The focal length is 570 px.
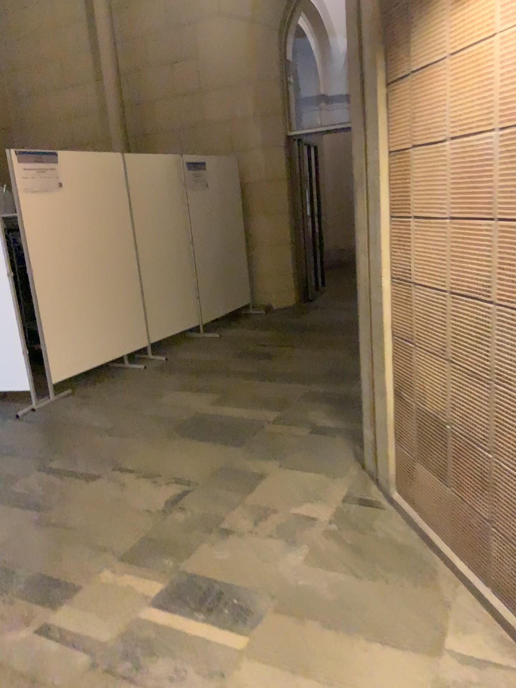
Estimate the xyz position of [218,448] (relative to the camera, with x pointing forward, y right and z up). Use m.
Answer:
(3.45, -0.24, -0.68)

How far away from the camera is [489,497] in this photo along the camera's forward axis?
1.91 metres

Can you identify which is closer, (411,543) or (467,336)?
(467,336)

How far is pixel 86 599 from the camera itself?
221 cm

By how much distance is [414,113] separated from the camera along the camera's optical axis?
2.06 meters

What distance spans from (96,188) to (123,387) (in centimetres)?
174

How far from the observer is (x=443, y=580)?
2127 millimetres

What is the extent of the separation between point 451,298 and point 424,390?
45 cm

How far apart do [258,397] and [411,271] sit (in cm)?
220

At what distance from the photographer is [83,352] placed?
482cm

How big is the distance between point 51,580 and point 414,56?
2447mm

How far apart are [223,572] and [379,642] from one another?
0.69m

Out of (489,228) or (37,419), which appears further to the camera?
(37,419)

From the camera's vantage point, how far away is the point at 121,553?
8.16 ft

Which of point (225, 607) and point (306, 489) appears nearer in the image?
point (225, 607)

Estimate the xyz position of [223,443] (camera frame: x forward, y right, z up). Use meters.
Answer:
(3.52, -0.21, -0.66)

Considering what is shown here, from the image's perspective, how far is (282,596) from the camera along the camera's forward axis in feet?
7.00

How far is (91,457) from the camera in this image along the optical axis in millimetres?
3490

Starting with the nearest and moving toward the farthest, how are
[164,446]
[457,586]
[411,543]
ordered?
[457,586]
[411,543]
[164,446]

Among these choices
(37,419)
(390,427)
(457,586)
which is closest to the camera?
(457,586)

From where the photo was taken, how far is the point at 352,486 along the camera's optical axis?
9.43 feet

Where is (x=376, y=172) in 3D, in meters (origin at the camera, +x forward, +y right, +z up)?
(2.43, 0.51, 0.70)

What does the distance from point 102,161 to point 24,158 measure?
90 centimetres
